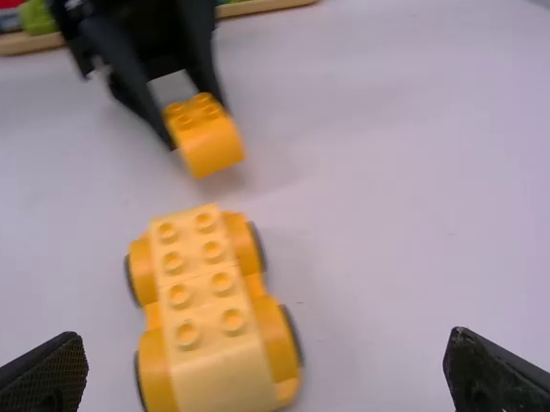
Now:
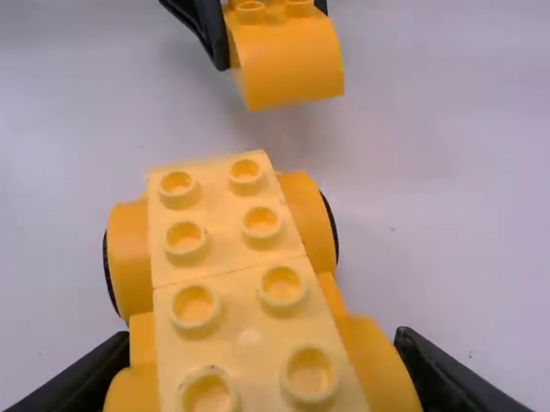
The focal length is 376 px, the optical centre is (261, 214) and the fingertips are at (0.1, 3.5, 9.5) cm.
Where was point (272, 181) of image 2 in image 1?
[219, 224]
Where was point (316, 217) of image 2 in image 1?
[246, 243]
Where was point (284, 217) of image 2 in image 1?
[225, 245]
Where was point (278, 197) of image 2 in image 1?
[223, 233]
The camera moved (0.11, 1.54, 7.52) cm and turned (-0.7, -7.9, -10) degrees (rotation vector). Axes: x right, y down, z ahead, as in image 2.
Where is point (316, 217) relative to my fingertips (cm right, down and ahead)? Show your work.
Match in image 1: (246, 243)
Lens distortion: small
Corrected for the turn = (246, 243) rotated by (0.7, 7.9, 10) degrees = (293, 240)
Parallax in x = 293 - 316 = -23 px
Pixels from centre = 293 - 261 = 32 px
Depth = (focal length * move right - pixels from centre * move ahead) / parallax = (376 * 0.11 - 32 * 7.52) / (-23) = (41.36 - 240.64) / (-23) = -199.28 / (-23) = 8.7 cm
Right of the camera = (x - centre x) * depth / focal length = (316 - 261) * 8.7 / 376 = 1.3 cm
Down from the camera = (y - centre y) * depth / focal length = (217 - 214) * 8.7 / 376 = 0.1 cm
Offset = (right, down, depth) - fingertips = (1.3, 0.1, 8.7) - (0.1, 3.5, 9.5) = (1.2, -3.4, -0.8) cm
Between the fingers? no
